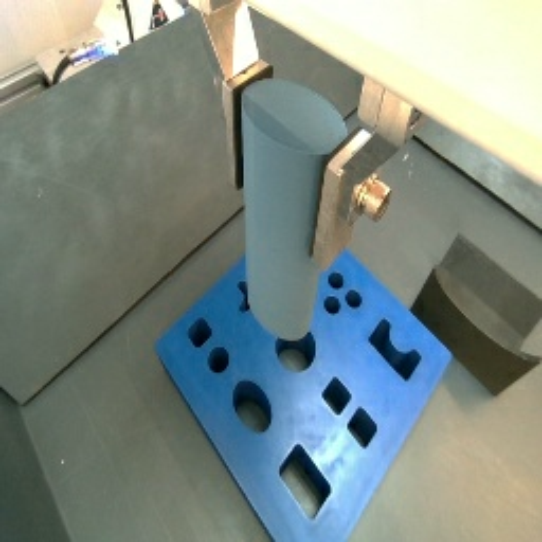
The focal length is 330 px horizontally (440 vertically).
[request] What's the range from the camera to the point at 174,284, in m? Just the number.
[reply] 0.450
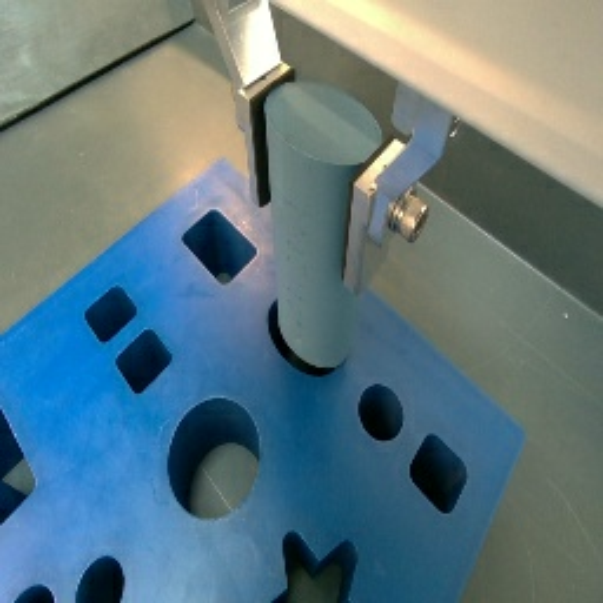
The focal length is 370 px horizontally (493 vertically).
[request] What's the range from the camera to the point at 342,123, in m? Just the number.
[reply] 0.122
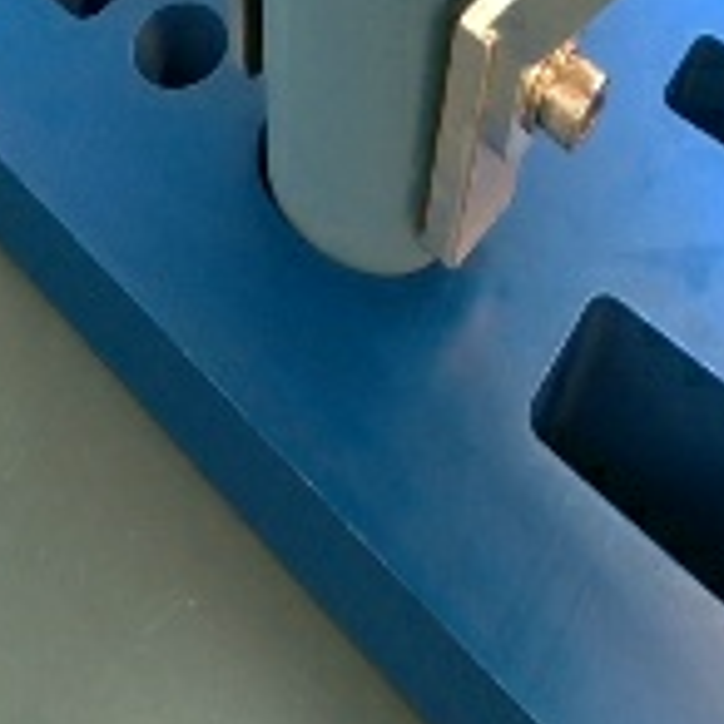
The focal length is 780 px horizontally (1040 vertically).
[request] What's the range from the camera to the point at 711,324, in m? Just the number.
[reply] 0.151
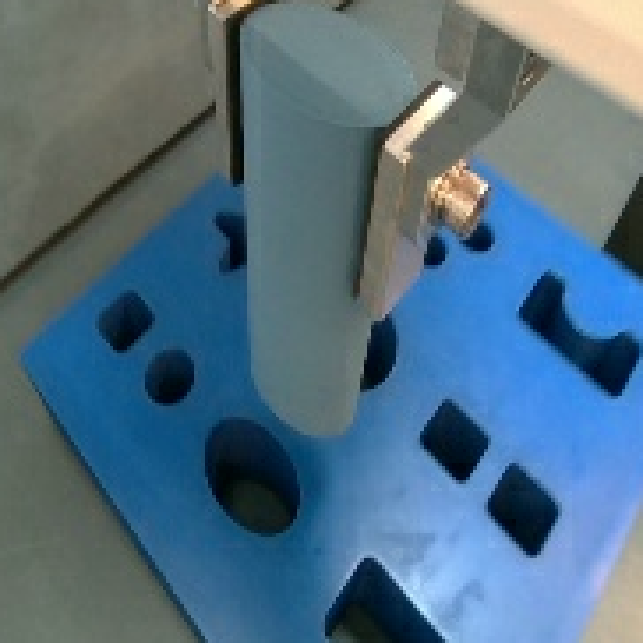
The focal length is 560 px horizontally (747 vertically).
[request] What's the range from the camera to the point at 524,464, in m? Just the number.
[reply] 0.234
